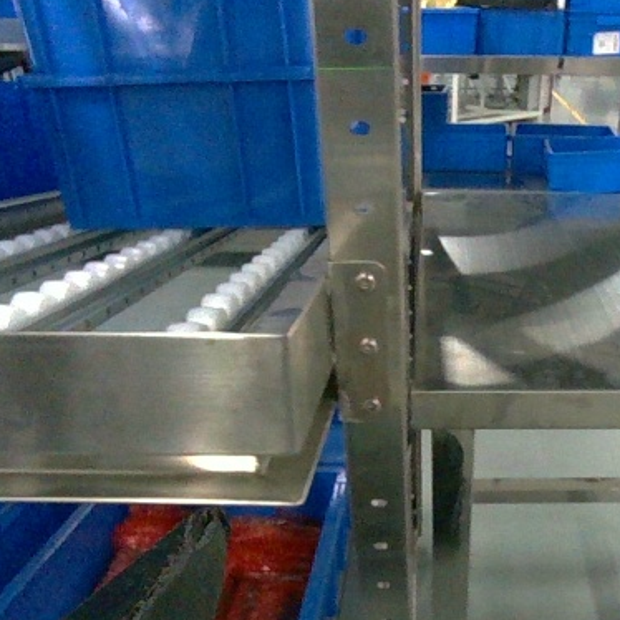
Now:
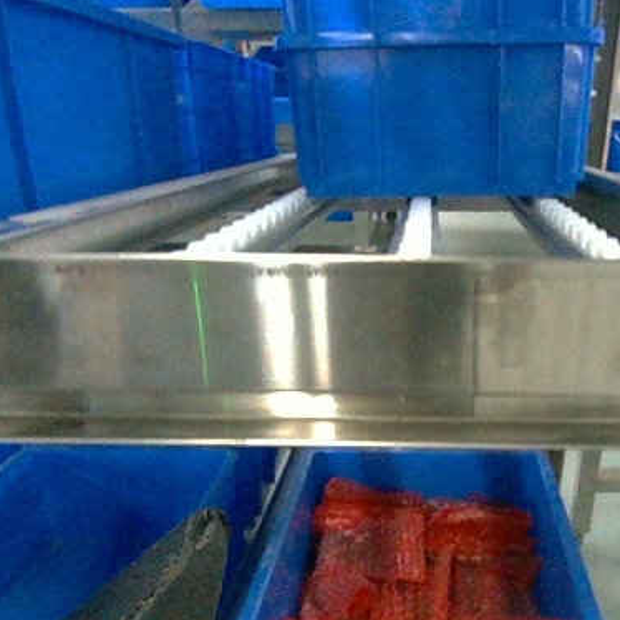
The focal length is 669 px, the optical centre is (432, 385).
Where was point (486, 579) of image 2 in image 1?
[267, 595]
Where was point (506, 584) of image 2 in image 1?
[287, 601]
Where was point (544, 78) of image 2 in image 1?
[275, 114]
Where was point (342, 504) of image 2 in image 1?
[144, 522]
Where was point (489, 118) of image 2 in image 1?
[231, 153]
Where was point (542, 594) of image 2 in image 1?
hidden
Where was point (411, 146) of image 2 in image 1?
[162, 181]
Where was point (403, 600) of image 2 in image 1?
hidden
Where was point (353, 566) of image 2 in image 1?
hidden
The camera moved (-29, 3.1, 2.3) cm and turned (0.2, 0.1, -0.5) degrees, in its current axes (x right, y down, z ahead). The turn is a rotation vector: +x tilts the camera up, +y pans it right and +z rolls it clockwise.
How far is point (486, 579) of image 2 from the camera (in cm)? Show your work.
Same point in image 1: (267, 595)
Lens distortion: small
Corrected for the turn = (267, 595) rotated by (-0.2, -0.1, 0.5) degrees = (264, 596)
Shift in x = 264 - 486 = -222 px
Pixels from centre = 264 - 432 = -168 px
Depth = (focal length * move right - pixels from centre * move ahead) / shift = (669 * (-29) - (-168) * 2.3) / (-222) = (-19401 - (-386.4)) / (-222) = -19014.6 / (-222) = 85.7 cm
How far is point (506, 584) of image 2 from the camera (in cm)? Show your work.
Same point in image 1: (287, 601)
Lens distortion: small
Corrected for the turn = (287, 601) rotated by (-0.2, -0.1, 0.5) degrees = (284, 602)
Shift in x = 284 - 506 = -222 px
Pixels from centre = 284 - 432 = -148 px
Depth = (focal length * move right - pixels from centre * move ahead) / shift = (669 * (-29) - (-148) * 2.3) / (-222) = (-19401 - (-340.4)) / (-222) = -19060.6 / (-222) = 85.9 cm
